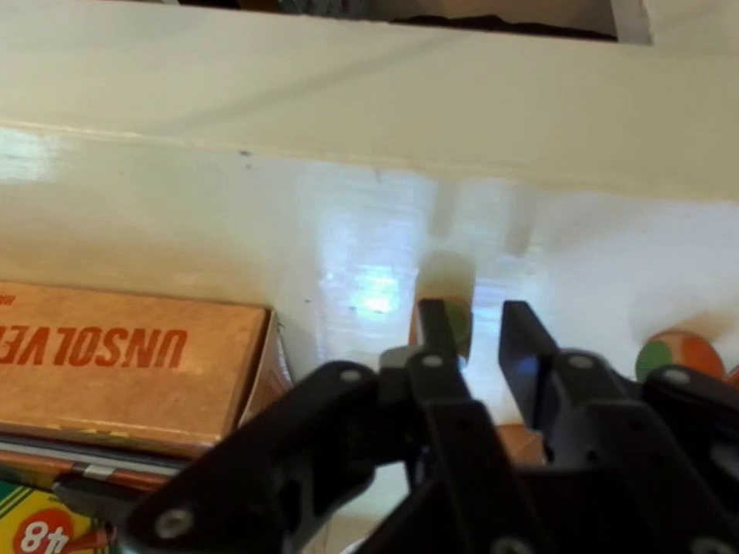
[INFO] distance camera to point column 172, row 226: 175 mm.
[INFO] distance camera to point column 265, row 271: 188 mm.
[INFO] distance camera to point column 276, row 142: 145 mm.
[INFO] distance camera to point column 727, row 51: 219 mm.
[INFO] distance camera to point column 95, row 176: 160 mm.
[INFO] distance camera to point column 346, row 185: 150 mm.
